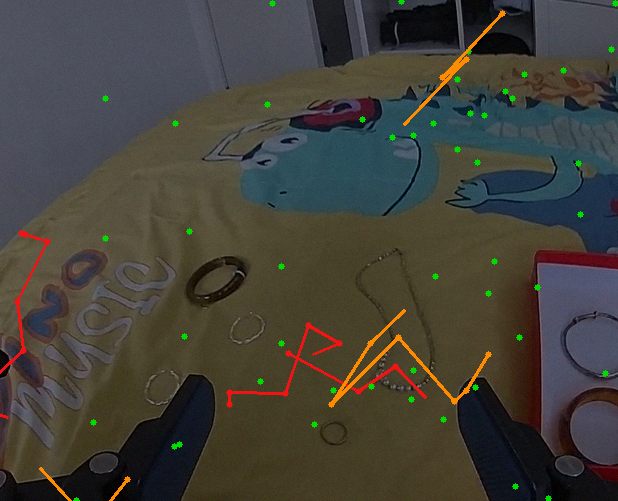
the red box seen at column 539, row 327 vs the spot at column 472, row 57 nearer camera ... The red box seen at column 539, row 327.
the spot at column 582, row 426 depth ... 23.5 cm.
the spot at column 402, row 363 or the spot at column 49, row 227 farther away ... The spot at column 49, row 227.
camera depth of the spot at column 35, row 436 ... 31.4 cm.
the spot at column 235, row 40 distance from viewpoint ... 211.9 cm.
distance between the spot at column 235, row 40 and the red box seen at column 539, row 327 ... 232.1 cm.
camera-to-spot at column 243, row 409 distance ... 32.6 cm.
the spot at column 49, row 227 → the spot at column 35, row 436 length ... 55.9 cm.
